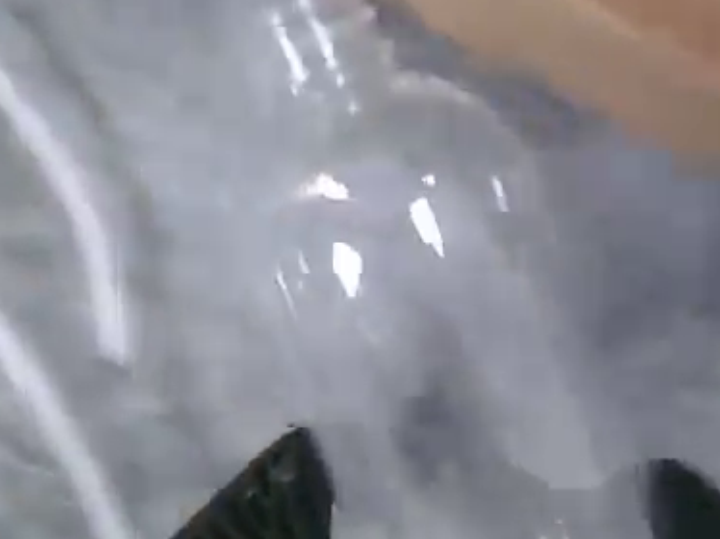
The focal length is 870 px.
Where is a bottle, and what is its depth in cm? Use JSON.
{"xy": [399, 210], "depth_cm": 13.3}
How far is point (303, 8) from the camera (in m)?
0.13
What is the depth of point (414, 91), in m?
0.13
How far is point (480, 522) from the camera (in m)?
0.15
